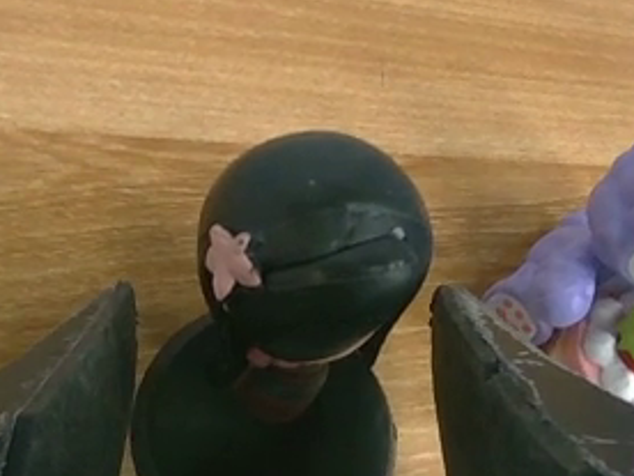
Is it pixel [350, 100] or pixel [24, 438] that's farther from the camera? Tell me briefly.
Pixel [350, 100] is further.
So how far away from us is pixel [210, 359] in this picture? Tell me briefly.
0.156 meters or so.
Which of pixel [178, 134] and pixel [568, 90] is the camera farther from? Tell me briefly.
Pixel [568, 90] is farther.
Determine whether pixel [260, 357] is located at a distance greater than 0.06 meters from the camera. True or false?
true
Depth to pixel [205, 60], please. Tell me briefly.
Roughly 0.186 meters.
